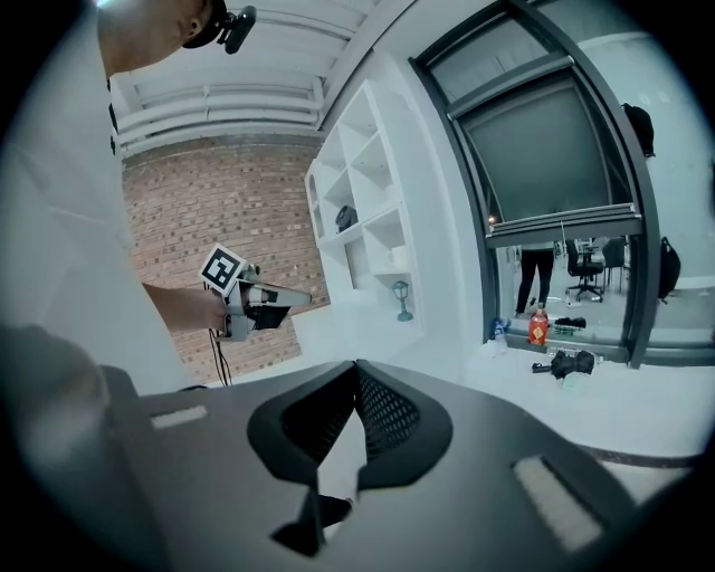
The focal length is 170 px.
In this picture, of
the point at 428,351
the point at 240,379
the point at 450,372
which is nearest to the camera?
the point at 428,351

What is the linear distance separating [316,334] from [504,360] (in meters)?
1.070

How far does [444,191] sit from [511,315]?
0.925 meters

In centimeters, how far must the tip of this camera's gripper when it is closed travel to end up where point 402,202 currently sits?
60.0

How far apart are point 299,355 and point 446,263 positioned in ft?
4.663

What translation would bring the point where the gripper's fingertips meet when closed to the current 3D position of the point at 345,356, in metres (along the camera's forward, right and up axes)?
(0.474, -0.038, -0.222)

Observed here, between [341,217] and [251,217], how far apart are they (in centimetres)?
81.3

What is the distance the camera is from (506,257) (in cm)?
85.9

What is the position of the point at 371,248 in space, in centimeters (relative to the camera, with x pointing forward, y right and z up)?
(83.6, 6.7, 16.3)

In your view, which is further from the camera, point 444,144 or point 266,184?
point 266,184

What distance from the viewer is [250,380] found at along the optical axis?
113.7cm

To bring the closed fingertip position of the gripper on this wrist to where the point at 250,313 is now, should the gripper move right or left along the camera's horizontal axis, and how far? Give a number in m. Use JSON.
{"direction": "left", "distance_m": 0.177}

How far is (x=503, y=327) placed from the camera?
89.1 centimetres

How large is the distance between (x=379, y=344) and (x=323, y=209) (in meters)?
0.980

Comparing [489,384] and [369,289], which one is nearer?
[489,384]

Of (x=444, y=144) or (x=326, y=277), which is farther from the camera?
(x=326, y=277)

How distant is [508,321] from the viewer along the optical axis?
91.3 cm

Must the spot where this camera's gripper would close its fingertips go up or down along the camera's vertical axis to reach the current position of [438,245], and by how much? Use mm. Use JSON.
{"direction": "up", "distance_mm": 202}

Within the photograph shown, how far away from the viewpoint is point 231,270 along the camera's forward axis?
22.7 centimetres

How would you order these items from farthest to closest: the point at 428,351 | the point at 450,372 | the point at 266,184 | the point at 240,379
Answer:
the point at 266,184 → the point at 240,379 → the point at 450,372 → the point at 428,351

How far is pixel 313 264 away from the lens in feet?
5.043

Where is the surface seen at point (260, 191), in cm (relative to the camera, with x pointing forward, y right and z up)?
(127.0, -85.7, 78.9)

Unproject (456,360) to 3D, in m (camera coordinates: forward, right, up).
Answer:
(0.757, 0.508, -0.411)

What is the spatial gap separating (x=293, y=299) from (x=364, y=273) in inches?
45.35

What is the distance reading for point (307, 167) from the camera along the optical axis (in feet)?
4.852

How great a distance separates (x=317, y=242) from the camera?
1.397m

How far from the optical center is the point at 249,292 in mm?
244
